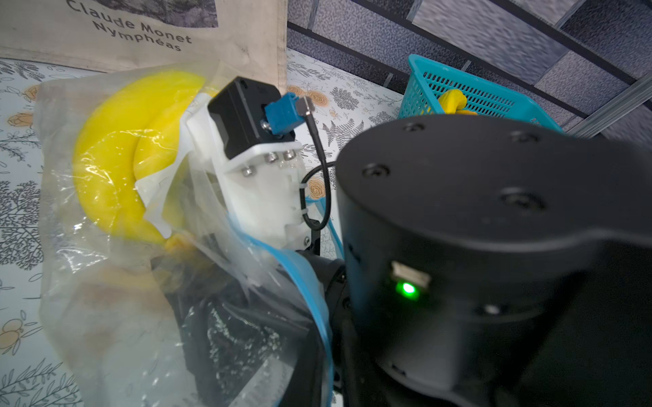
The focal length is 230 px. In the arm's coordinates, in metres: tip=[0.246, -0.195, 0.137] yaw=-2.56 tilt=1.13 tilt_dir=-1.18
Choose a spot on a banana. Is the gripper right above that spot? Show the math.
Banana: at (127, 140)
Spot straight below the gripper: (329, 331)
Gap right in the picture ≈ -0.133 m
Gap up in the picture ≈ 0.114 m
Picture right, in the arm's axes = (cos(yaw), sin(yaw)) = (cos(-2.56), sin(-2.56)) = (-0.836, -0.549)
Picture up, in the arm's axes = (-sin(yaw), cos(yaw)) = (0.549, -0.836)
Move = gap right · picture right + gap up · picture up = -0.133 · (-0.836, -0.549) + 0.114 · (0.549, -0.836) = (0.174, -0.022) m
Goal = tip + move = (0.246, -0.195) + (0.174, -0.022) = (0.420, -0.217) m
Length of the move = √(0.174² + (-0.022)²) = 0.175 m
Lined up (within 0.02 m)? 0.175 ≥ 0.02, so no
